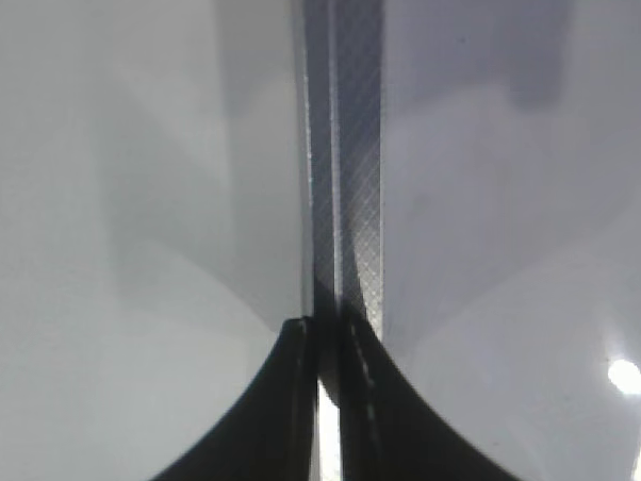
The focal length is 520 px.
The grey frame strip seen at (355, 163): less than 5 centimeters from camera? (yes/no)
no
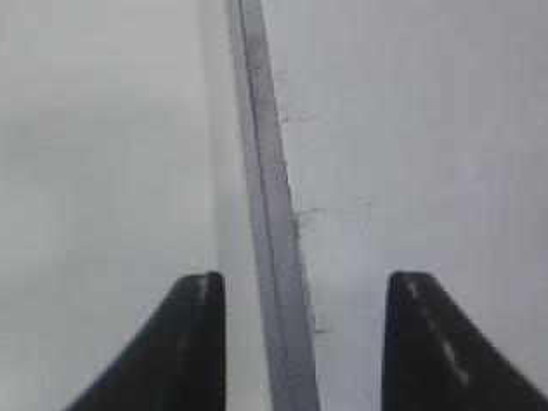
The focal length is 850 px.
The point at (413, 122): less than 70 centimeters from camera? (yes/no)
yes
